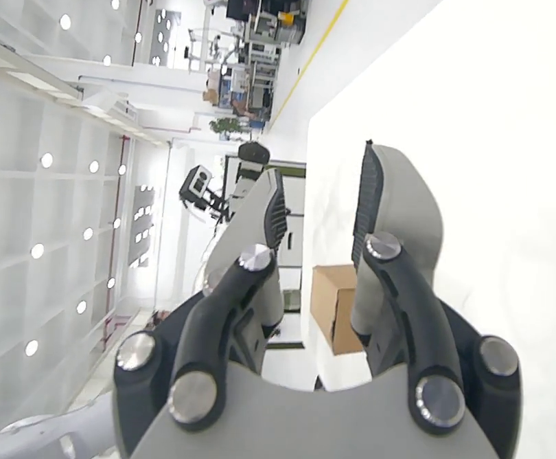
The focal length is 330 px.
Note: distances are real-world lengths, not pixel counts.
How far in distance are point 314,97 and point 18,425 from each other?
280.8 cm

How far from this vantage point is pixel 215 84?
4660 mm

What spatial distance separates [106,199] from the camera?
22.441ft

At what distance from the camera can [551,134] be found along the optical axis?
17.1cm

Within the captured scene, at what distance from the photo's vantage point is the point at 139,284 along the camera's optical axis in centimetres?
687.6

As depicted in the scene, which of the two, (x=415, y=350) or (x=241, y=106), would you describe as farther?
(x=241, y=106)

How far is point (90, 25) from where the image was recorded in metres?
5.24

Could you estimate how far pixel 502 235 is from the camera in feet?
0.73

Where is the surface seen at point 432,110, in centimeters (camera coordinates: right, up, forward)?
(15.8, 12.2, 30.5)

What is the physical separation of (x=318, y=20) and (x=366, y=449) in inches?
132.53

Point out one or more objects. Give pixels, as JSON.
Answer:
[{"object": "carton", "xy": [333, 304]}]

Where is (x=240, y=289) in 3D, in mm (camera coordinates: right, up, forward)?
(-9, -14, 83)

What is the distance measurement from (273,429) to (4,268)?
19.481ft

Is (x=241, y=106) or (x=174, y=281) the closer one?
(x=241, y=106)

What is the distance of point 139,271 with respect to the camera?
22.566 feet

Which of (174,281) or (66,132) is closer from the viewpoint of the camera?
(66,132)

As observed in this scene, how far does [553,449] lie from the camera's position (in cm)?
18.6

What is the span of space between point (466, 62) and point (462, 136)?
0.218ft
